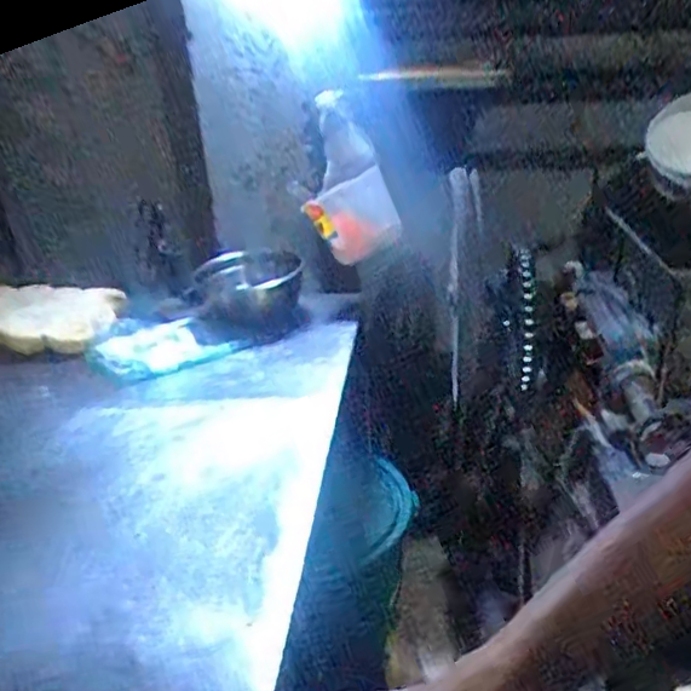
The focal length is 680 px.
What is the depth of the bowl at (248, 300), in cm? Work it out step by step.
Opposite edges: (192, 287), (301, 287)
Actual span ≈ 20.4 cm
Span in the image = 301 - 192 = 109 px
Depth = focal length · actual span / span in the image = 680 · 20.4 / 109 = 127.3 cm
